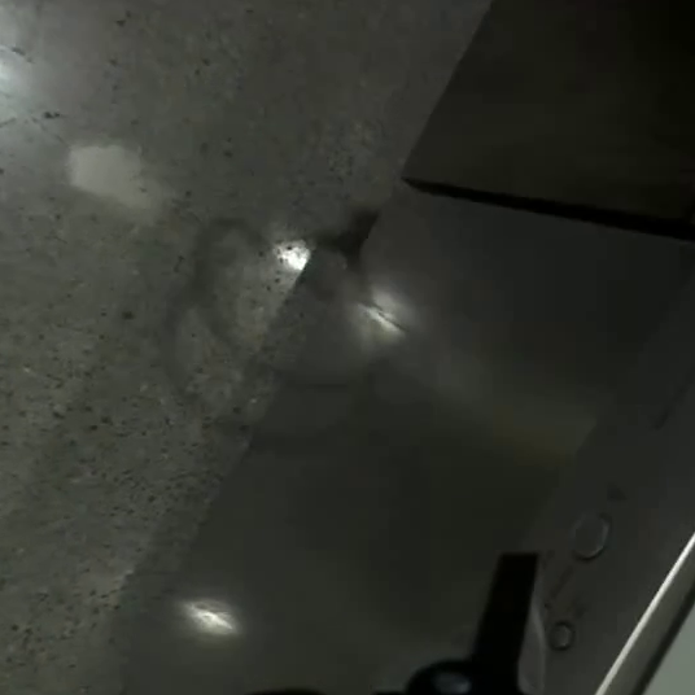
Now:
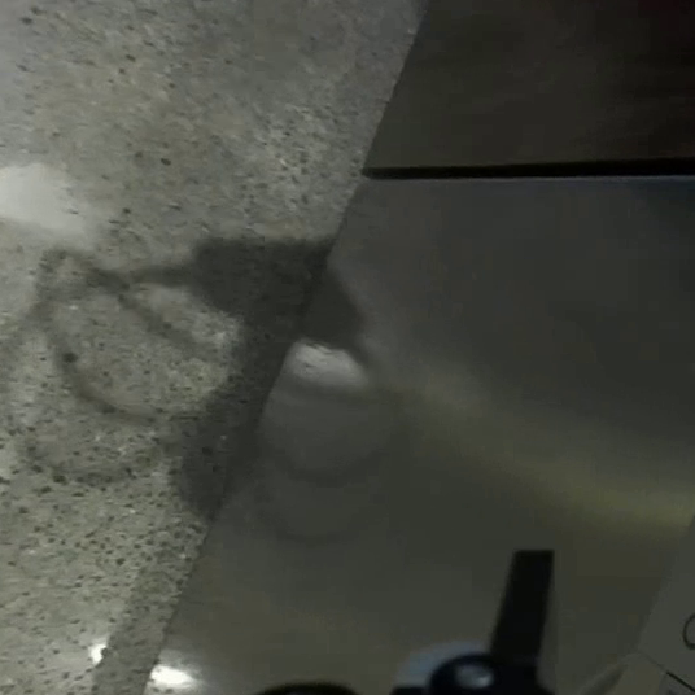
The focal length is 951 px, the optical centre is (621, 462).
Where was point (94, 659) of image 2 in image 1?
[119, 582]
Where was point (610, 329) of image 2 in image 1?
[535, 347]
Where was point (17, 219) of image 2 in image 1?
[95, 192]
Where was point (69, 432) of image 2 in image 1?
[119, 380]
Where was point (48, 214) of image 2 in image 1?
[122, 190]
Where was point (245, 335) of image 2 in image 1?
[282, 312]
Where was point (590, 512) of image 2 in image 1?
[492, 498]
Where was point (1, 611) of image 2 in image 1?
[44, 529]
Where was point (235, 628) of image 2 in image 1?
[233, 567]
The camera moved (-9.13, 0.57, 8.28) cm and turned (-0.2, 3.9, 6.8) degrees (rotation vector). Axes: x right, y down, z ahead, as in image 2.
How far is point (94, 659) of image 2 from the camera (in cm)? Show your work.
Match in image 1: (119, 582)
Lens distortion: small
Corrected for the turn = (119, 582) rotated by (0.2, -3.9, -6.8) degrees = (52, 648)
Shift in x = 52 - 94 = -42 px
Pixels from centre = 52 - 621 = -569 px
Depth = (focal length * move right - pixels from centre * move ahead) / shift = (951 * (-9.13) - (-569) * 8.28) / (-42) = (-8682.63 - (-4711.32)) / (-42) = -3971.31 / (-42) = 94.6 cm
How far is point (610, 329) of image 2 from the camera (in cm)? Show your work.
Match in image 1: (535, 347)
Lens distortion: small
Corrected for the turn = (535, 347) rotated by (0.2, -3.9, -6.8) degrees = (456, 358)
Shift in x = 456 - 610 = -154 px
Pixels from centre = 456 - 621 = -165 px
Depth = (focal length * move right - pixels from centre * move ahead) / shift = (951 * (-9.13) - (-165) * 8.28) / (-154) = (-8682.63 - (-1366.2)) / (-154) = -7316.43 / (-154) = 47.5 cm
